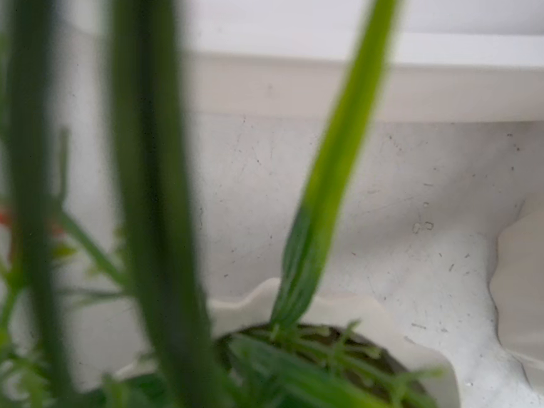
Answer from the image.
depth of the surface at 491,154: 177 millimetres.
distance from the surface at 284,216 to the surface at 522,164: 101 millimetres.
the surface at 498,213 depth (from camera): 172 millimetres.
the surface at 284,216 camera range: 166 millimetres.
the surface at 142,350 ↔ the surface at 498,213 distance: 148 millimetres.
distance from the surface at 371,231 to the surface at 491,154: 60 millimetres.
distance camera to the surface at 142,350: 152 millimetres.
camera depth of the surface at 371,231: 167 millimetres.
